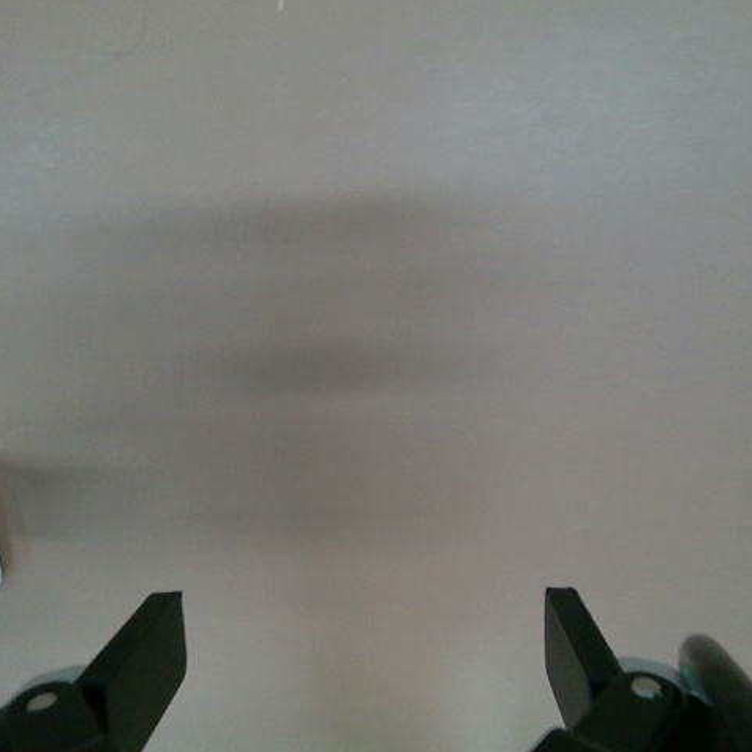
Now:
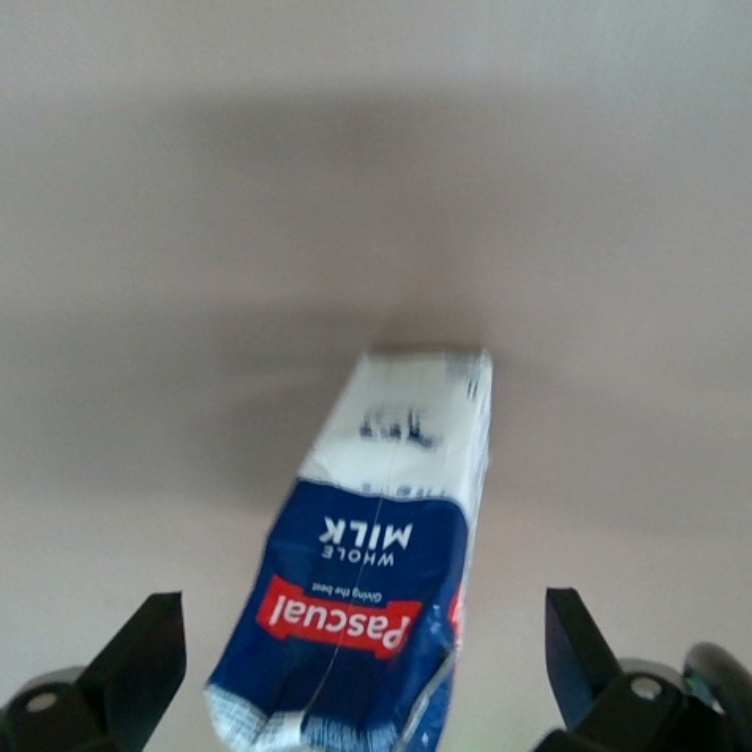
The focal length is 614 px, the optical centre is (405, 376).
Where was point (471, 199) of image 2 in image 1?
[460, 322]
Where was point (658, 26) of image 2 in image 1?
[564, 217]
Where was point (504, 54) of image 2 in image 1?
[475, 236]
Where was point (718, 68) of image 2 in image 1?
[603, 239]
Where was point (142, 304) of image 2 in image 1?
[235, 402]
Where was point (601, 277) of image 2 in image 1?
[548, 366]
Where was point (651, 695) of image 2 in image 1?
on the gripper
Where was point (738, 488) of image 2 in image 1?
[662, 508]
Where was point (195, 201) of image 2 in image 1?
[276, 332]
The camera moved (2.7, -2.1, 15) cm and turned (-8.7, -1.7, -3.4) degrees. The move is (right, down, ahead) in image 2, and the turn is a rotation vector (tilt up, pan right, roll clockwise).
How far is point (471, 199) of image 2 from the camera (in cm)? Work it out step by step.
Same point in image 1: (460, 322)
Lens distortion: small
With the camera's turn undone = (460, 322) rotated by (8.7, 1.7, 3.4) degrees = (486, 230)
Disparity in y = 230 - 199 = 31 px
Pixels from centre = 230 - 376 = -146 px
Depth = (focal length * move down - pixels from centre * move ahead) / disparity = (614 * (-2.1) - (-146) * 15) / 31 = (-1289.4 - (-2190)) / 31 = 900.6 / 31 = 29.1 cm
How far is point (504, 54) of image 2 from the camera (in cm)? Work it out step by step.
Same point in image 1: (475, 236)
Lens distortion: small
With the camera's turn undone = (475, 236) rotated by (8.7, 1.7, 3.4) degrees = (509, 138)
Disparity in y = 138 - 54 = 84 px
Pixels from centre = 138 - 376 = -238 px
Depth = (focal length * move down - pixels from centre * move ahead) / disparity = (614 * (-2.1) - (-238) * 15) / 84 = (-1289.4 - (-3570)) / 84 = 2280.6 / 84 = 27.1 cm
